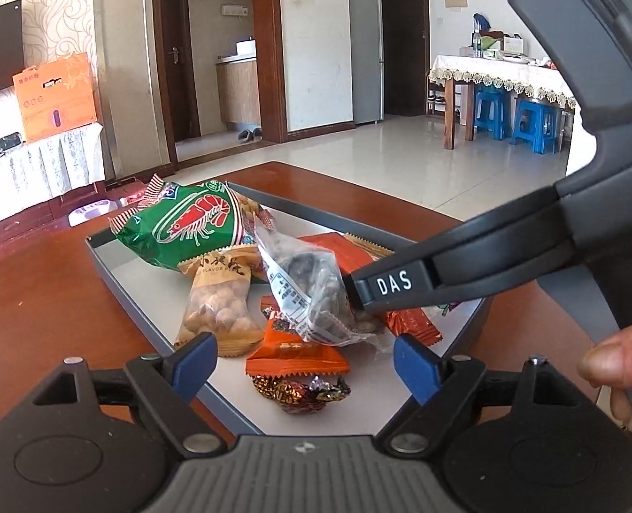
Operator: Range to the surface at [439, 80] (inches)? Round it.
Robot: 91 inches
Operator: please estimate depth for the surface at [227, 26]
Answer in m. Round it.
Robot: 3.11 meters
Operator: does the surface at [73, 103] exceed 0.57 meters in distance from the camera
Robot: yes
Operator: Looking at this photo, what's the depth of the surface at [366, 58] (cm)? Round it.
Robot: 307 centimeters
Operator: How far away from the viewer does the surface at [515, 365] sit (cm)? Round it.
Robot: 19 centimeters
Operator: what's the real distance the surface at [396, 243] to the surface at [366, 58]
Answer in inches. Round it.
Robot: 136 inches
